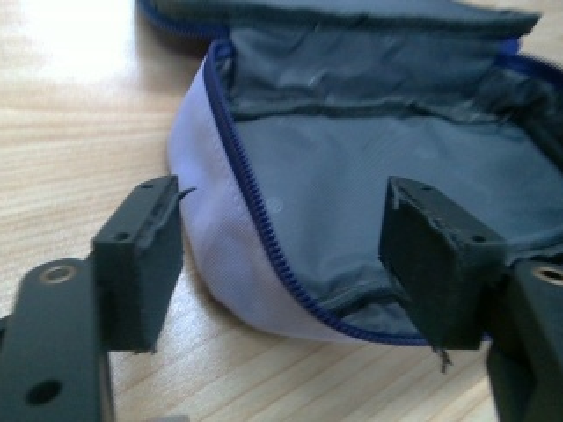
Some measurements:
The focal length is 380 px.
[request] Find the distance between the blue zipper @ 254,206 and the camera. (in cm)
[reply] Its depth is about 10.2 centimetres.
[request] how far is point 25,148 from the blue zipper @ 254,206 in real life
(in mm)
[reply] roughly 97 millimetres
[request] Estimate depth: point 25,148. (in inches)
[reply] Point 25,148 sits about 5.4 inches away.
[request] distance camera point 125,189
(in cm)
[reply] Close to 14.1 centimetres.
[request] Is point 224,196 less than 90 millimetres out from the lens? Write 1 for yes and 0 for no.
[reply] 0
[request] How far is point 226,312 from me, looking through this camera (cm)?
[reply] Point 226,312 sits about 12.9 centimetres away.
